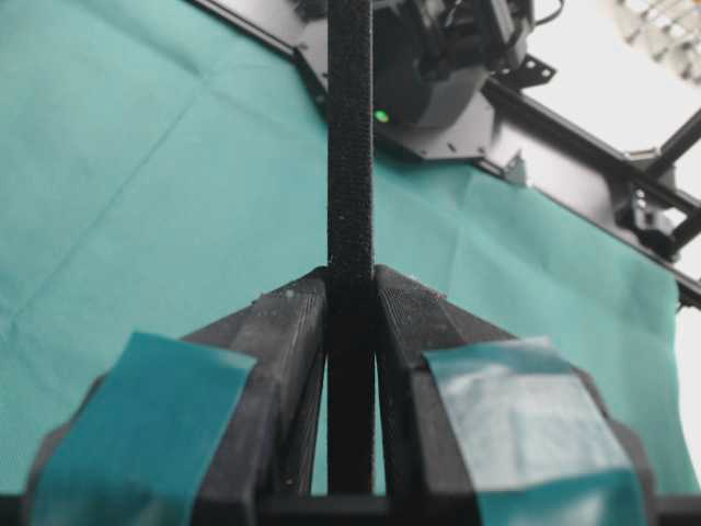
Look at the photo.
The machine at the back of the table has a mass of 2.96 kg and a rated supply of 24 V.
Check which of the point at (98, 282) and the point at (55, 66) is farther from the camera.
the point at (55, 66)
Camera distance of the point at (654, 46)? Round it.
3.07 metres
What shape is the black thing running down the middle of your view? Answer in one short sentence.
It is a long, straight, narrow strip.
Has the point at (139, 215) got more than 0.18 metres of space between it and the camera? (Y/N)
Y
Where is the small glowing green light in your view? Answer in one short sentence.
It is on the dark machine at the far edge of the table.
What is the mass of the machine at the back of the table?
2.96 kg
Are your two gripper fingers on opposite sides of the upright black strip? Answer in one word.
Yes
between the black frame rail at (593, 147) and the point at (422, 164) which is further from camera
the black frame rail at (593, 147)
